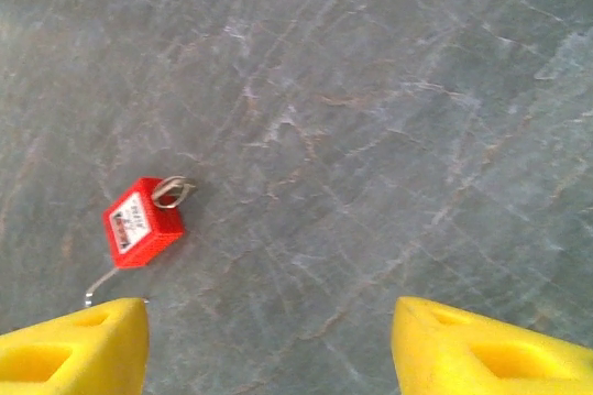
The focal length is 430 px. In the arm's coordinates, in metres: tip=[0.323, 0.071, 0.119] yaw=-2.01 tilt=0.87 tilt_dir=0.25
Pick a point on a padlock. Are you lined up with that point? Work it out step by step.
Padlock: pixel (143, 223)
Where the gripper would land if lowered straight down: (423, 279)
Error right in the picture ≈ -0.150 m
Error up in the picture ≈ 0.025 m
Picture right, in the arm's axes = (cos(yaw), sin(yaw)) = (cos(-2.01), sin(-2.01)) = (-0.425, -0.905)
Picture up, in the arm's axes = (-sin(yaw), cos(yaw)) = (0.905, -0.425)
Move = error right × picture right + error up × picture up = -0.150 × (-0.425, -0.905) + 0.025 × (0.905, -0.425) = (0.086, 0.125) m
Target = tip + move = (0.323, 0.071) + (0.086, 0.125) = (0.409, 0.196) m
Distance to move = √(0.086² + 0.125²) = 0.152 m
Lined up (within 0.02 m)? 0.152 ≥ 0.02, so no
